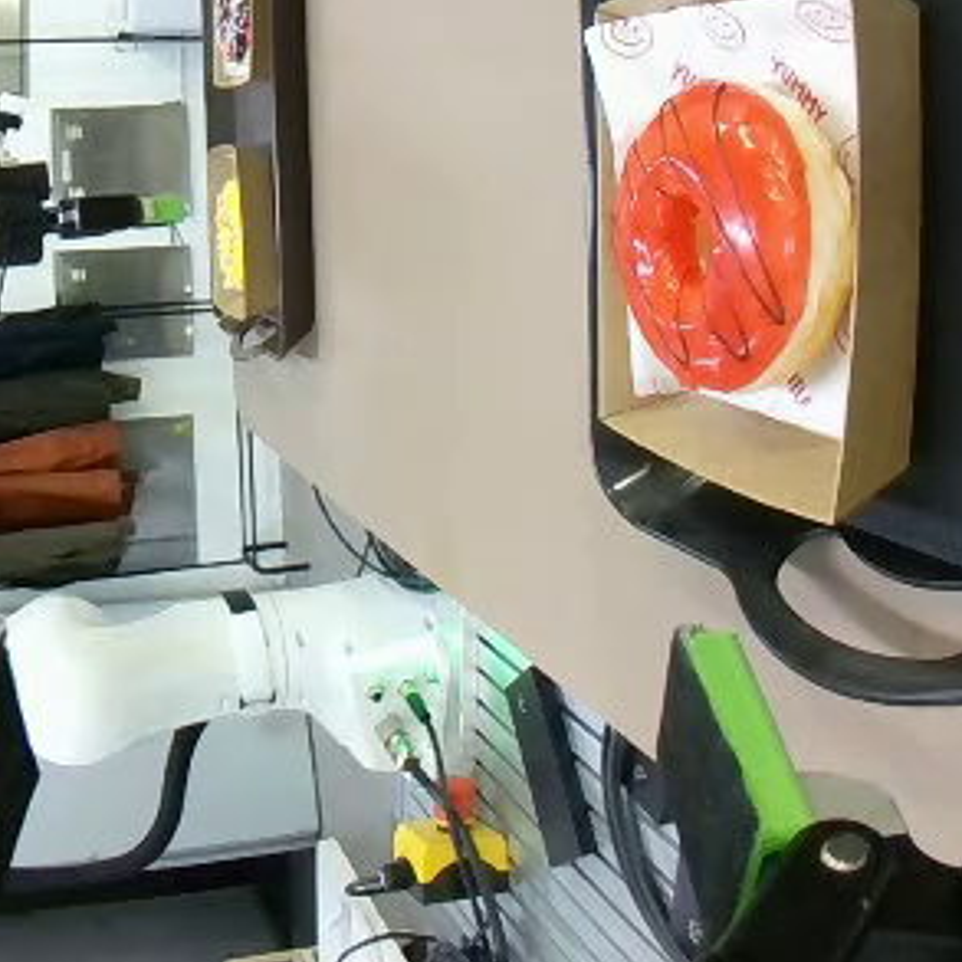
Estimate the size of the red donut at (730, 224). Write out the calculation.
Actual span ≈ 8.7 cm
Edges: (733, 83), (733, 389)
Span in the image = 389 - 83 = 306 px
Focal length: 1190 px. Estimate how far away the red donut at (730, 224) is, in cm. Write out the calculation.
Depth = focal length × actual span / span in the image = 1190 × 8.7 / 306 = 33.8 cm
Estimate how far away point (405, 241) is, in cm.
69.8
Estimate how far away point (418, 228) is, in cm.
67.4
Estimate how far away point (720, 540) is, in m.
0.37
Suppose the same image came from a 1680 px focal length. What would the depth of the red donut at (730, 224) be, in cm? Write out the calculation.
Depth = focal length × actual span / span in the image = 1680 × 8.7 / 306 = 47.8 cm
